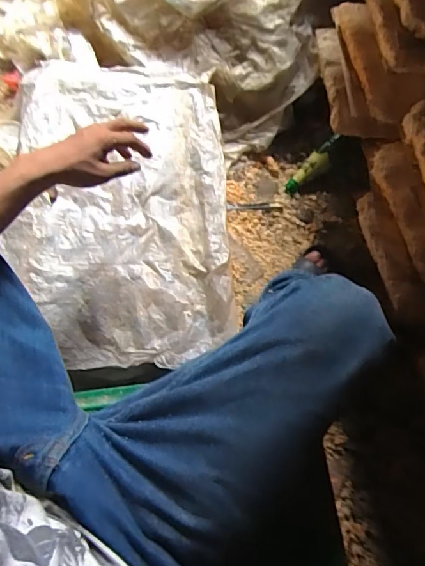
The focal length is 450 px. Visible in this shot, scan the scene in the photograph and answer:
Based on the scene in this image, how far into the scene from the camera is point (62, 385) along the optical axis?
1.621 ft

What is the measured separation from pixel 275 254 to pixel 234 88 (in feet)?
1.32

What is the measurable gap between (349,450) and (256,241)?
471 millimetres

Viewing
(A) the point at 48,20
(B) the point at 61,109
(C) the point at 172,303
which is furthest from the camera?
(A) the point at 48,20

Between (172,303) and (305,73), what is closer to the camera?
(172,303)

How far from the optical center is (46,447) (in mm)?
433

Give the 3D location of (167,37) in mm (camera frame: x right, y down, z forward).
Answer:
(-102, -554, 998)

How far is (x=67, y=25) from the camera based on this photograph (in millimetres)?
1005

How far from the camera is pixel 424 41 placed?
0.55 metres

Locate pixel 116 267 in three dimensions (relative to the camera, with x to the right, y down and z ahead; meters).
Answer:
(-0.160, -0.026, 0.746)

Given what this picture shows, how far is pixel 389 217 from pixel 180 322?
0.36m

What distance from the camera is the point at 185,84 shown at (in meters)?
0.88

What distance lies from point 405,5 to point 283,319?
41.2 cm

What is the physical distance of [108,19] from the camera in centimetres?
98.1

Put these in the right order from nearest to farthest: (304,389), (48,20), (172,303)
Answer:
(304,389) < (172,303) < (48,20)

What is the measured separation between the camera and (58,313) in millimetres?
702

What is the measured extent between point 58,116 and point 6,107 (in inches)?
14.91

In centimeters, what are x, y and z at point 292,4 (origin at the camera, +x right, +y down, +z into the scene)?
(18.4, -64.0, 102.1)

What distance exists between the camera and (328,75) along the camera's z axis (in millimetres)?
834

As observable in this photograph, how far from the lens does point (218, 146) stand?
0.83 meters

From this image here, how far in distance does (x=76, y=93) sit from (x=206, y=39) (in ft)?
1.16

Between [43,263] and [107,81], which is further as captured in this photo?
[107,81]

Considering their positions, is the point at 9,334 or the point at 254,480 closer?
the point at 254,480
